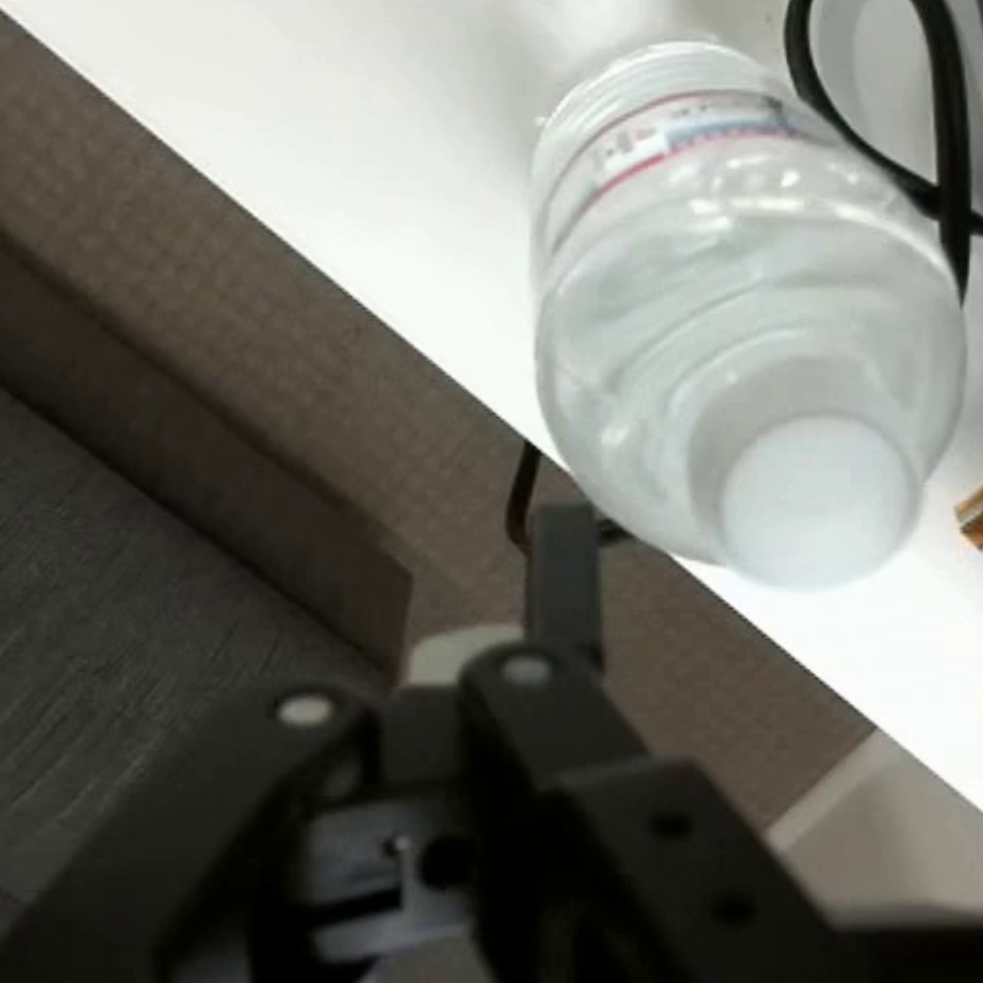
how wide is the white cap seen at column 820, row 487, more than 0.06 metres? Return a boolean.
False
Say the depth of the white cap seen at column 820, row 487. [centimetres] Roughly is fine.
Roughly 19 centimetres.
